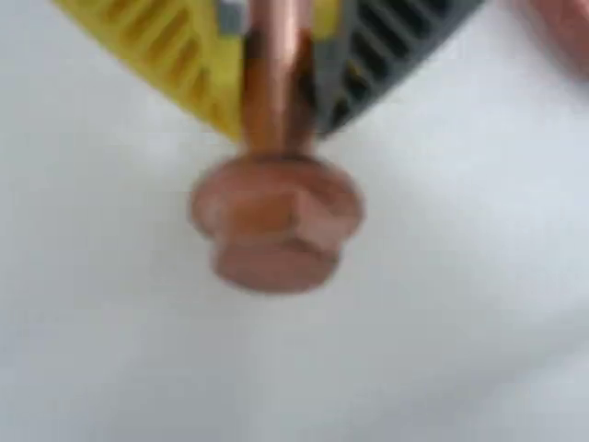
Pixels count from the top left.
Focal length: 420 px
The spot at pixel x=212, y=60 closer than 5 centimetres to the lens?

No.

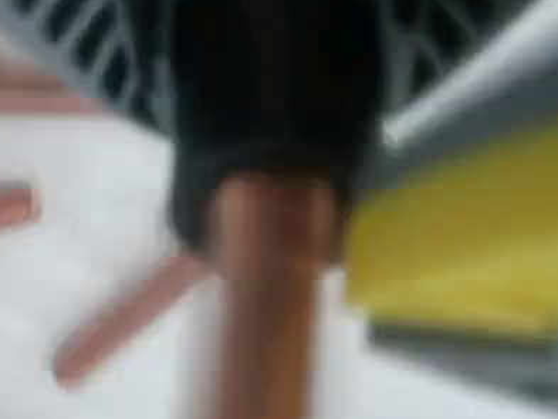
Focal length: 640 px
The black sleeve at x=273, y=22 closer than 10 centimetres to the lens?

Yes.

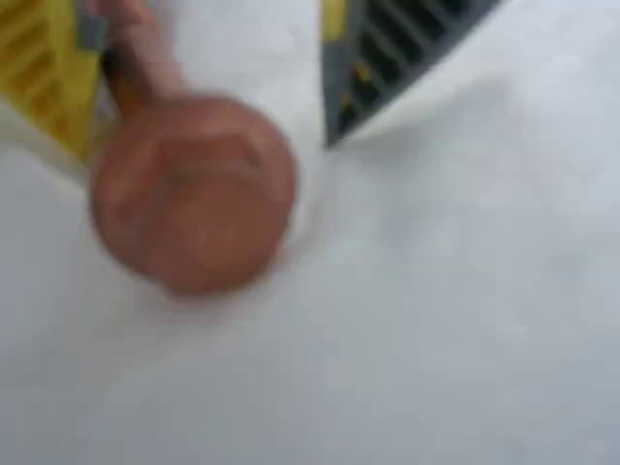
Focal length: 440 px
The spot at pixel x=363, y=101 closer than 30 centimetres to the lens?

Yes.

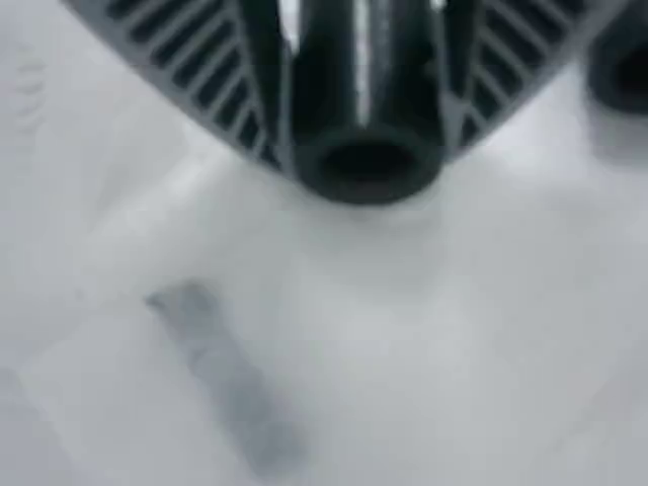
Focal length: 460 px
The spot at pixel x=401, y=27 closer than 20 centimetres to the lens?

Yes.

